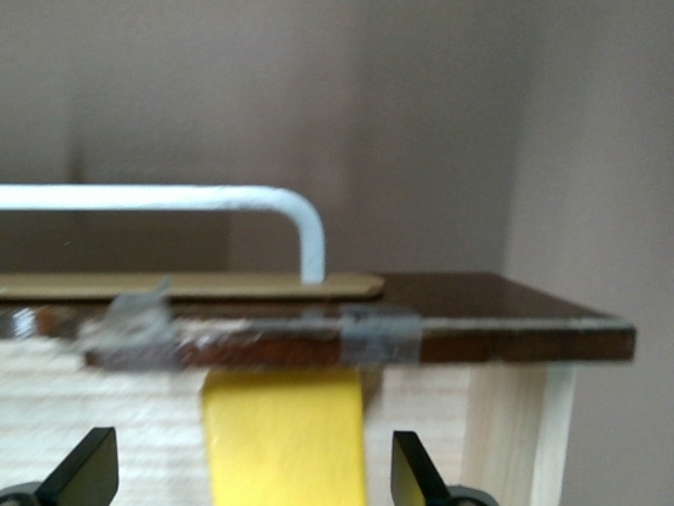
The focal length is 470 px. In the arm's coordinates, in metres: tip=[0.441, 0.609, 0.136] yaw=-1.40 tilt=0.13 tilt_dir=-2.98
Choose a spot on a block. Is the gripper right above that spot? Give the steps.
Block: pixel (284, 451)
Where the gripper would land: (259, 442)
Gap right in the picture ~ 0.009 m
Gap up in the picture ~ 0.009 m
Picture right, in the arm's axes = (cos(yaw), sin(yaw)) = (cos(-1.40), sin(-1.40)) = (0.170, -0.985)
Picture up, in the arm's axes = (-sin(yaw), cos(yaw)) = (0.985, 0.170)
Move = gap right * picture right + gap up * picture up = 0.009 * (0.170, -0.985) + 0.009 * (0.985, 0.170) = (0.010, -0.007) m
New position = tip + move = (0.441, 0.609) + (0.010, -0.007) = (0.451, 0.602) m
Length of the move = sqrt(0.010**2 + (-0.007)**2) = 0.012 m
Lined up (within 0.02 m)? 0.012 < 0.02, so yes
